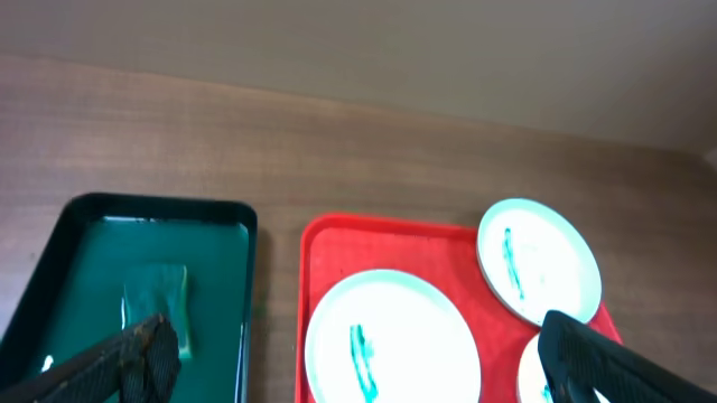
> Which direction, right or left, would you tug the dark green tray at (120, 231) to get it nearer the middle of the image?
Right.
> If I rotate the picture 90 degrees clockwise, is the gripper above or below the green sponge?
Below.
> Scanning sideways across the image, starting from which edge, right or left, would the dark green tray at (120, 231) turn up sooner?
Left.
